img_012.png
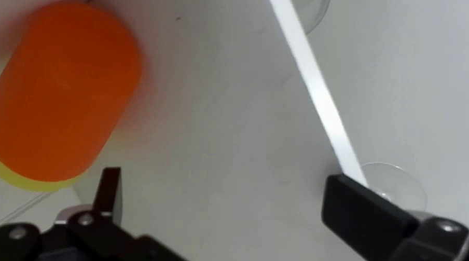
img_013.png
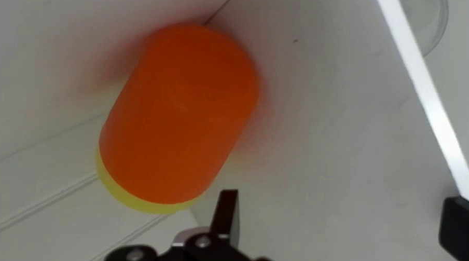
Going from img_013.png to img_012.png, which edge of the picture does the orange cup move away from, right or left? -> right
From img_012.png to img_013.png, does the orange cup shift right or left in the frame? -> right
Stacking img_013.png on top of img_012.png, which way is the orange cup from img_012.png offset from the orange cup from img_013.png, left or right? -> left
